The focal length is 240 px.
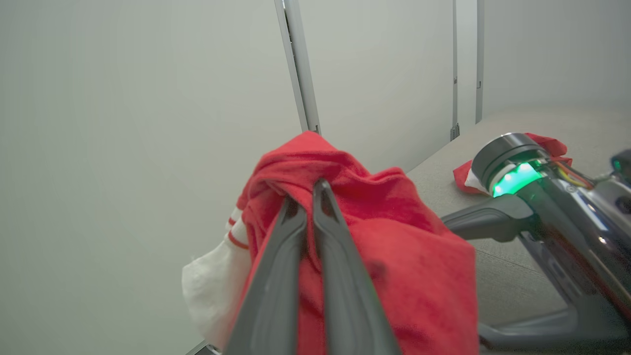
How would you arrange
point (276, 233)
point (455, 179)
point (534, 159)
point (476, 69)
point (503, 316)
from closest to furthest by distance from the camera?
point (276, 233), point (534, 159), point (503, 316), point (455, 179), point (476, 69)

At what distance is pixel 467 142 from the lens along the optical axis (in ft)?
2.509

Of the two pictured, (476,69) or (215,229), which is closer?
(215,229)

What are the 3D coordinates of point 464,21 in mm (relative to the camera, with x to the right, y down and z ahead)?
(761, -752, 1193)

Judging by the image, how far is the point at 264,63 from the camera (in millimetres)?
628

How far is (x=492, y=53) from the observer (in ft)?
3.750

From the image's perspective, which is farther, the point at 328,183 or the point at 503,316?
the point at 503,316

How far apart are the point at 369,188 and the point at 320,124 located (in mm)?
696

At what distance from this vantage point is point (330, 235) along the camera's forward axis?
0.074m

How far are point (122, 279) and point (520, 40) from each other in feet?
5.396

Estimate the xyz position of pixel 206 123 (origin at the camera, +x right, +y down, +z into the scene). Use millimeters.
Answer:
(-253, -108, 555)

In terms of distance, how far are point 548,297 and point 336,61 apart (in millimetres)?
757

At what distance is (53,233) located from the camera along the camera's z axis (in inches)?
16.00

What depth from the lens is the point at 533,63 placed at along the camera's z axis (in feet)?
3.375

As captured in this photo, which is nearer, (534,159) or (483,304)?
(534,159)

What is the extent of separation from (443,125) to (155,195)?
1.446 metres

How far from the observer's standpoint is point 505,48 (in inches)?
42.96

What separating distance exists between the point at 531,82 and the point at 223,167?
1364mm

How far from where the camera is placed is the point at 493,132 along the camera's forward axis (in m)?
0.793

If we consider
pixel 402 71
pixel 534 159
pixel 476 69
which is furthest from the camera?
pixel 476 69

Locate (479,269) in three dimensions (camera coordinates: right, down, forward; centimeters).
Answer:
(26.6, 16.3, 38.0)

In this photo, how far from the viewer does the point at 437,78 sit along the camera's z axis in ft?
4.109

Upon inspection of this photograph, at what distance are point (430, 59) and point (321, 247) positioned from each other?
4.455 ft
